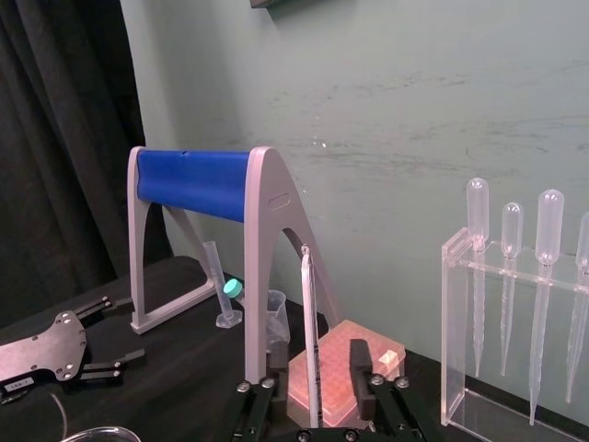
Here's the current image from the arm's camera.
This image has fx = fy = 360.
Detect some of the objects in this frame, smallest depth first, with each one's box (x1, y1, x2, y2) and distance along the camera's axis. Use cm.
1. clear plastic pipette: [528, 190, 564, 425], 23.9 cm
2. clear plastic pipette: [501, 203, 524, 376], 25.8 cm
3. clear plastic pipette: [467, 178, 489, 377], 26.2 cm
4. orange pipette tip box: [287, 320, 405, 428], 32.7 cm
5. blue and white stand: [128, 146, 341, 383], 33.0 cm
6. clear acrylic rack: [441, 227, 589, 442], 35.7 cm
7. tube with teal cap: [223, 279, 244, 306], 44.1 cm
8. plastic graduated cylinder: [203, 241, 243, 329], 56.3 cm

